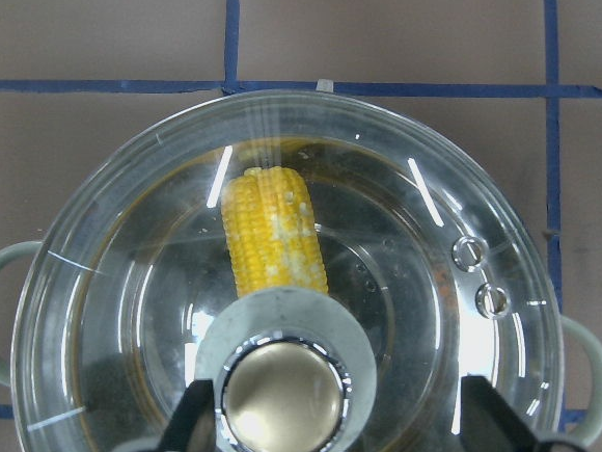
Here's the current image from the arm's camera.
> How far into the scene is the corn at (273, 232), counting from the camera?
Depth: 25.5 centimeters.
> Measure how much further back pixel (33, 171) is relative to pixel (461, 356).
The gap is 9.6 centimeters.
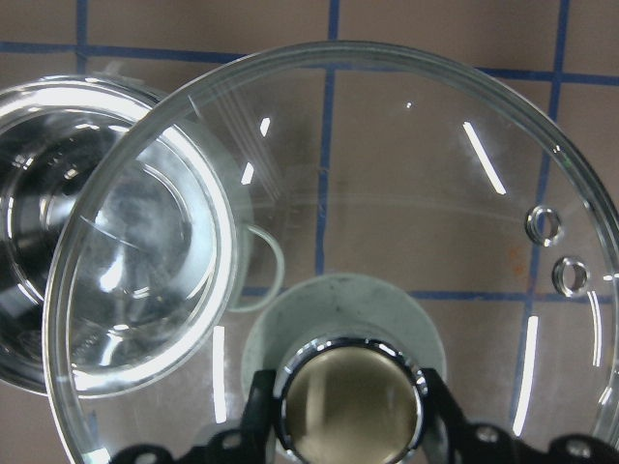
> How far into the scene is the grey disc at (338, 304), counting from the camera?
Depth: 14.7 centimeters.
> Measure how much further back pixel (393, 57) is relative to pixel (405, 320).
The gap is 2.4 centimeters.
